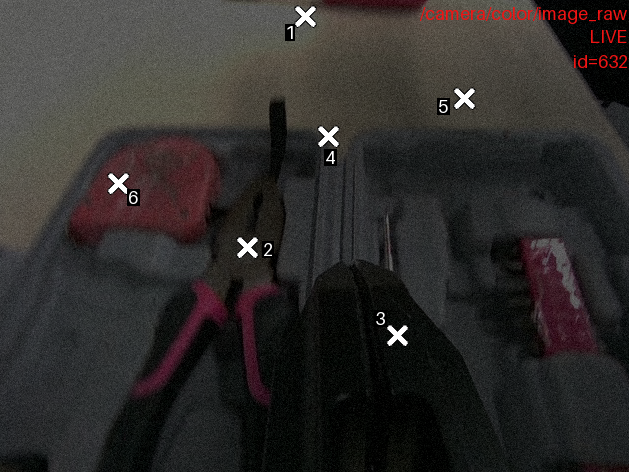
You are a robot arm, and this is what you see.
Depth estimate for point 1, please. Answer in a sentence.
Point 1 appears at a camera distance of 299mm.
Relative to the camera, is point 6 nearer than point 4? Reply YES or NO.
YES.
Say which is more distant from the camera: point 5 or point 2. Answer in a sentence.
In terms of distance to the camera, between point 5 and point 2 the larger belongs to point 5.
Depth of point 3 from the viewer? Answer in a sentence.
Point 3 lies at roughly 65mm from the camera.
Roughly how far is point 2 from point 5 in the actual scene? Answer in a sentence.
From point 2 to point 5 it is 164mm.
